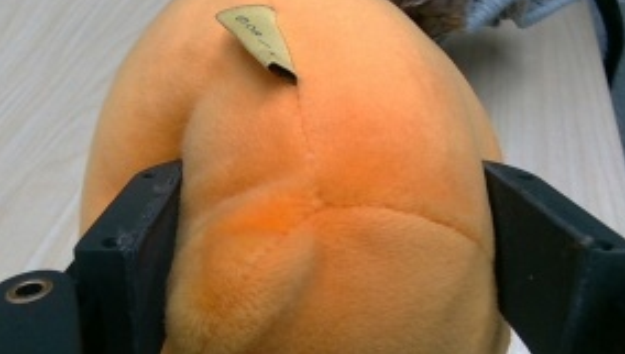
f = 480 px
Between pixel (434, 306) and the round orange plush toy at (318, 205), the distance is 24 mm.
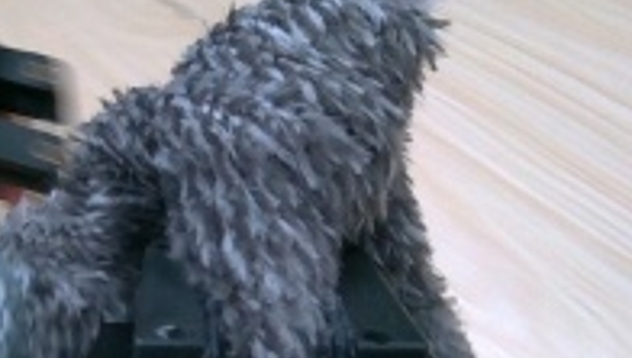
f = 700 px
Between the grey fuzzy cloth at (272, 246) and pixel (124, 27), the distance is 387 mm.
